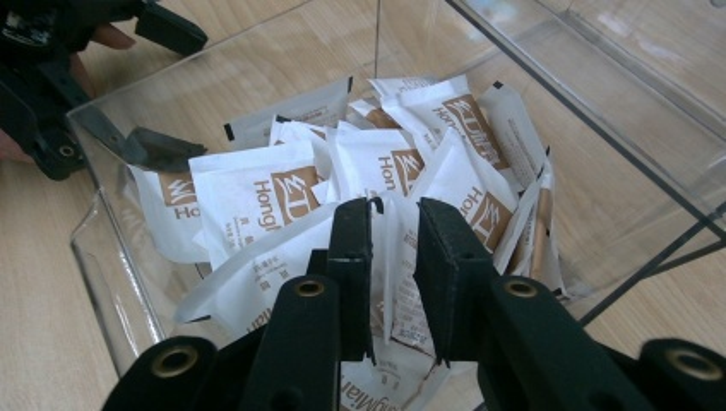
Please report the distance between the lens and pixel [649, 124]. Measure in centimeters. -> 24.3 centimeters
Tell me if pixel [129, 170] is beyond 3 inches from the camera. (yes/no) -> yes
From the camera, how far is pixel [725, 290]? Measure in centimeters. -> 19.7 centimeters
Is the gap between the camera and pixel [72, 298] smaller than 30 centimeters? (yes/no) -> yes
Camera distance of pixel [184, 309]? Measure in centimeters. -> 10.7 centimeters
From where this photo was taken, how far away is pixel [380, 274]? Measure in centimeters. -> 12.3 centimeters
